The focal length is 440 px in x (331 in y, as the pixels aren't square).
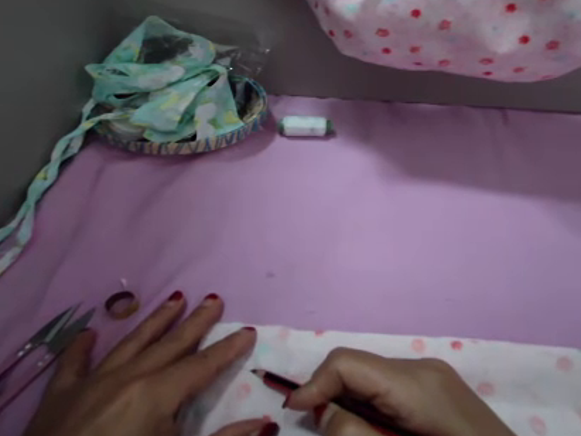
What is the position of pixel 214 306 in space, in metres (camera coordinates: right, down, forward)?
(-0.048, 0.069, 0.307)

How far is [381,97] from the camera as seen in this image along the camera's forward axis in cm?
50.4

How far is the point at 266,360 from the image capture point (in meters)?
0.296

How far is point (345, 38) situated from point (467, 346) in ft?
0.886

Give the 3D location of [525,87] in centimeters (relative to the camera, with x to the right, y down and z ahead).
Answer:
(28.2, -20.3, 49.8)

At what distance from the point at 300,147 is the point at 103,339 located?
10.10 inches

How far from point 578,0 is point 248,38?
29.5cm

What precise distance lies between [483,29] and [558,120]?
0.987 ft

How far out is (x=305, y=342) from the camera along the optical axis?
301 millimetres

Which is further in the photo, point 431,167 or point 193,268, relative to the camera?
point 431,167

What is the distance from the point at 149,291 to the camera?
1.047ft

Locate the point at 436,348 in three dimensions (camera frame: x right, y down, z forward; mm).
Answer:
(82, 92, 292)

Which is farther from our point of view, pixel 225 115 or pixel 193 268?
pixel 225 115

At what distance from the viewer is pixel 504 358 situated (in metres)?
0.289

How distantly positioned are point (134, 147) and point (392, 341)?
279 millimetres

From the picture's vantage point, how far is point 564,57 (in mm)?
273

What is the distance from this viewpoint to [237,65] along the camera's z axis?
0.428 metres

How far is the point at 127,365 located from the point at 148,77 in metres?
0.299

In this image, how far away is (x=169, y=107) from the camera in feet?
1.226

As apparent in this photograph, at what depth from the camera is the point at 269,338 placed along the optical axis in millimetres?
303
